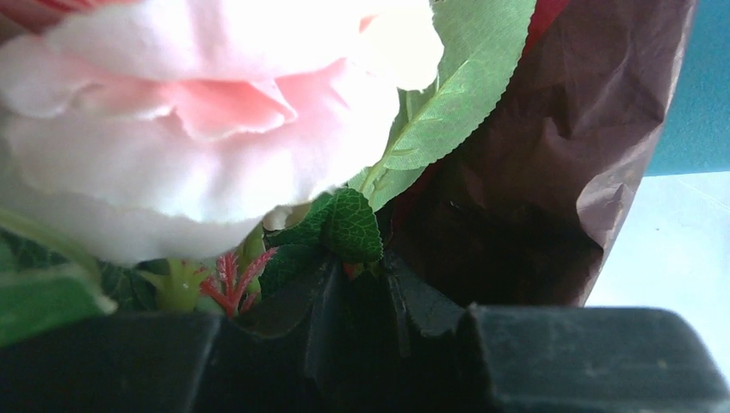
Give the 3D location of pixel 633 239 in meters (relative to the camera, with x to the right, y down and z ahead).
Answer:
(0.450, 0.051, 0.617)

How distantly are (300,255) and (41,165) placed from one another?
0.244 feet

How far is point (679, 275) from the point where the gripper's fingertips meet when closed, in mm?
698

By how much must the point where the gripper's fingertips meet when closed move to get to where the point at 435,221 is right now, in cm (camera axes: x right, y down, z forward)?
(3.1, -1.3, 0.4)

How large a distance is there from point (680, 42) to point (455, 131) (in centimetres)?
6.4

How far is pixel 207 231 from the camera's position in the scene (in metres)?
0.069

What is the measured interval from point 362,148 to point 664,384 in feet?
0.201

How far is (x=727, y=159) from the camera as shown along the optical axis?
5.62 inches

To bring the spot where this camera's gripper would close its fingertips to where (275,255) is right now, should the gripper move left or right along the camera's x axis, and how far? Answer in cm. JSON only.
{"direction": "left", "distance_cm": 2.6}

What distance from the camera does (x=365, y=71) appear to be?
0.248 ft

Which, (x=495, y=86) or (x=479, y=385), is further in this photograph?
(x=495, y=86)

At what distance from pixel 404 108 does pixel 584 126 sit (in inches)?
2.24

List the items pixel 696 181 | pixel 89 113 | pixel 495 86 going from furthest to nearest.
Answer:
pixel 696 181, pixel 495 86, pixel 89 113

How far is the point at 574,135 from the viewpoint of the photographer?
118 millimetres

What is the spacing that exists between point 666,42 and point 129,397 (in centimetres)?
14.1

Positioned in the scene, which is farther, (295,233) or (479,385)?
(295,233)

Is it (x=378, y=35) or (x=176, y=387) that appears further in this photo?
(x=378, y=35)

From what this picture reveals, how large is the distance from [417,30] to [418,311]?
0.060m

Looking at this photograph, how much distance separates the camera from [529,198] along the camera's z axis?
12.6cm

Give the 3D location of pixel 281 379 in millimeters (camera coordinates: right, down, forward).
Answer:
(-12, 24, 53)

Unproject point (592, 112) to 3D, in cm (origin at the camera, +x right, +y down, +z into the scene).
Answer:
(7.1, -3.0, 11.4)

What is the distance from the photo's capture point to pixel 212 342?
3.4cm

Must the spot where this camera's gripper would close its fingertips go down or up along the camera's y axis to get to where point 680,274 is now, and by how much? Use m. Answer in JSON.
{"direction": "down", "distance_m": 0.089}

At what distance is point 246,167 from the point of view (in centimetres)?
6.9

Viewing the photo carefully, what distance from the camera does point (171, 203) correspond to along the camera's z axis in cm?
6.5

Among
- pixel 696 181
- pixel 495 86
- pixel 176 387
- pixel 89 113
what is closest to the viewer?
pixel 176 387

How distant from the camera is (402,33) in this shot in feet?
0.252
